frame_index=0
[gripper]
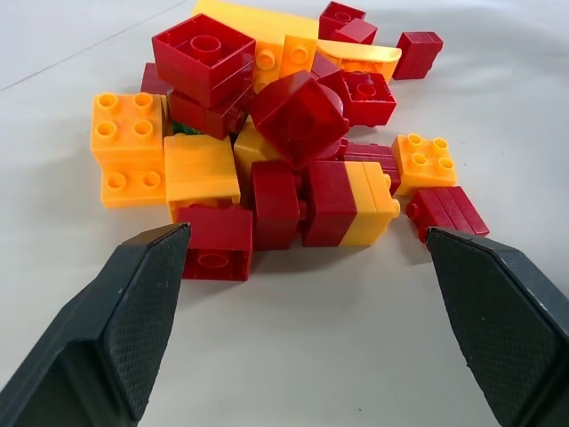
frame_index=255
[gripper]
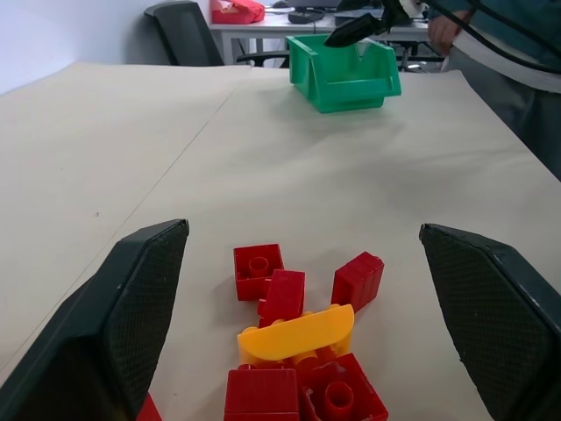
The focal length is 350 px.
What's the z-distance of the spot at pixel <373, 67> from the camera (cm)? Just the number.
53
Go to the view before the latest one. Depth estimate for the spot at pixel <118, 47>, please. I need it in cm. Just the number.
24
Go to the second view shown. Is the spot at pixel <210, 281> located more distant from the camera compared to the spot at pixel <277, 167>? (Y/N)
N.
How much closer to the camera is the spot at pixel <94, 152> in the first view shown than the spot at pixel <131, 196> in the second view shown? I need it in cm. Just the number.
18
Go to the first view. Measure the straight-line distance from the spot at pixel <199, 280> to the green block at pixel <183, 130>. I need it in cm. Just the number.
7
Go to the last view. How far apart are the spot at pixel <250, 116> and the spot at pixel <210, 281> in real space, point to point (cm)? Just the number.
32
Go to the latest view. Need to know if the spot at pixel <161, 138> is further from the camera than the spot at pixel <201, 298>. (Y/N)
Y.
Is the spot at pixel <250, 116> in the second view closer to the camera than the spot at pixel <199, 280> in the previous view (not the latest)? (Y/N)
N.
